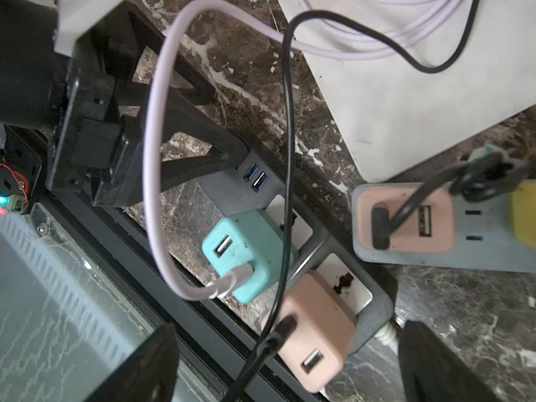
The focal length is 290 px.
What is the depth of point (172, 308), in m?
0.26
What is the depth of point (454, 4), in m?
0.17
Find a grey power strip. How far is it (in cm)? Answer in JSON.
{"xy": [489, 249], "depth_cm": 15.3}
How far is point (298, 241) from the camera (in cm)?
19.0
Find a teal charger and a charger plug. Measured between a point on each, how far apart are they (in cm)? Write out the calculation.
Teal charger: pixel (247, 238), depth: about 16.0 cm
Charger plug: pixel (313, 352), depth: about 14.6 cm
Gap across the image: about 6.2 cm
Depth gap = 16.0 - 14.6 = 1.4 cm
Straight-line distance = sqrt(gap across the image^2 + depth gap^2) = sqrt(6.2^2 + 1.4^2) = 6.4 cm
